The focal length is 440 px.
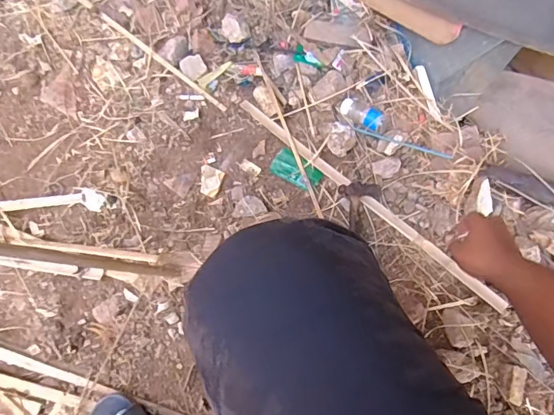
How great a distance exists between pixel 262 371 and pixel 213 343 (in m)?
0.042

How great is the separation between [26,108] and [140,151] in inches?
11.76

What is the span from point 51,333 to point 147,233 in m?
0.234

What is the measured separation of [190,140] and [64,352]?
0.451m

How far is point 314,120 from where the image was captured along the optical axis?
2.952 ft

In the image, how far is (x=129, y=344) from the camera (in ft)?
2.560

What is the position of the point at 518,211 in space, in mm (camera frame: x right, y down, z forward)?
(450, 7, 772)

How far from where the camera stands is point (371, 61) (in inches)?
35.29

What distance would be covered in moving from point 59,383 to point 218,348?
591 mm

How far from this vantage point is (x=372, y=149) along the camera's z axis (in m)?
0.858

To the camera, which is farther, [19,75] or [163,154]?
[19,75]

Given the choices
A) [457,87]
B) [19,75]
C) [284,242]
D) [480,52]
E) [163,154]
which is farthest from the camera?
[19,75]

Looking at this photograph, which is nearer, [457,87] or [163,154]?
[457,87]

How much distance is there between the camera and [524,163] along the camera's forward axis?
77.6 cm

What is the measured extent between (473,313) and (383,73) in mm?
500

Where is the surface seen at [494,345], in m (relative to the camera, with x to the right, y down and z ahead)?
(0.369, 0.235, 0.702)

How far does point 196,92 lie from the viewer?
972 millimetres

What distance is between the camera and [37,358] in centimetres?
80.0

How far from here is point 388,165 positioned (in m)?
0.844

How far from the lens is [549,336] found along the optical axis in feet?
1.373

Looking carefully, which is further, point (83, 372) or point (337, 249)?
point (83, 372)

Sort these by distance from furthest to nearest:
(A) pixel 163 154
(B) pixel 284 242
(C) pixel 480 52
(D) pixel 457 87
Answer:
(A) pixel 163 154, (D) pixel 457 87, (C) pixel 480 52, (B) pixel 284 242

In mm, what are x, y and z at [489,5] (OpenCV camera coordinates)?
(343, -327, 687)
